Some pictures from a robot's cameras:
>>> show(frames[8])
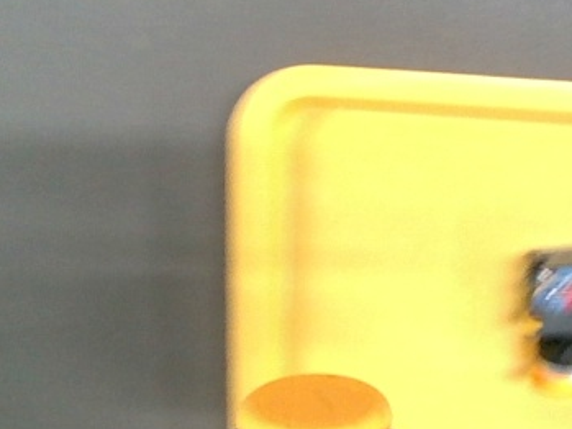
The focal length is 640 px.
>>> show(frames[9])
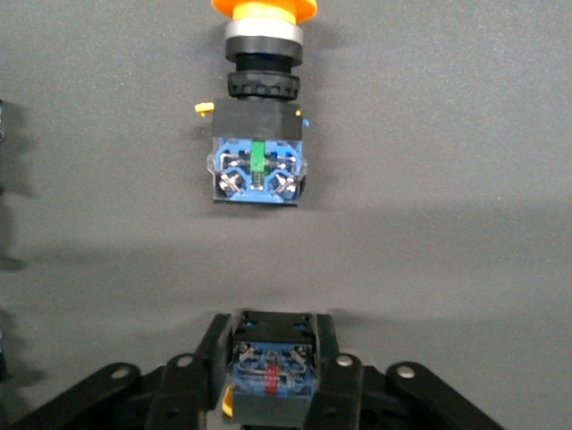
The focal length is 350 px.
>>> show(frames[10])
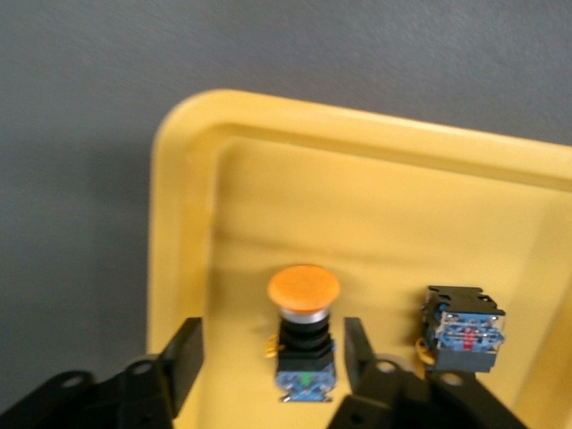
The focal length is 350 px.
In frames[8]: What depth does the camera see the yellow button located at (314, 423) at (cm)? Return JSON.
{"value_cm": 14.7}

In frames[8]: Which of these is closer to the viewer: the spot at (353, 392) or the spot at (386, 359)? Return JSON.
{"value": "spot at (353, 392)"}

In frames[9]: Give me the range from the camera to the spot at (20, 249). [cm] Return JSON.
{"value_cm": 16.2}

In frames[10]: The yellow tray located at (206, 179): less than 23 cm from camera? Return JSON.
{"value": true}

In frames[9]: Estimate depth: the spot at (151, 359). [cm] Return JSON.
{"value_cm": 17.0}

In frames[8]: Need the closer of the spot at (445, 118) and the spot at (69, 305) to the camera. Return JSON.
{"value": "spot at (445, 118)"}

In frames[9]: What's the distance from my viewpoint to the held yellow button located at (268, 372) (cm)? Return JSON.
{"value_cm": 14.1}

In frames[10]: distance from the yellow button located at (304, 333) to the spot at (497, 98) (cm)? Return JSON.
{"value_cm": 16.0}

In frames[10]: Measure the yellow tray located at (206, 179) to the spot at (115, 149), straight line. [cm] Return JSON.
{"value_cm": 5.9}

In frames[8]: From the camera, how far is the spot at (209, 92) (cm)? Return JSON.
{"value_cm": 33.3}

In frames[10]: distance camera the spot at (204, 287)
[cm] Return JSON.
{"value_cm": 21.4}

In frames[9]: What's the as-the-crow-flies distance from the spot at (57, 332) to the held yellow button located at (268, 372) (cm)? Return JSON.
{"value_cm": 10.9}

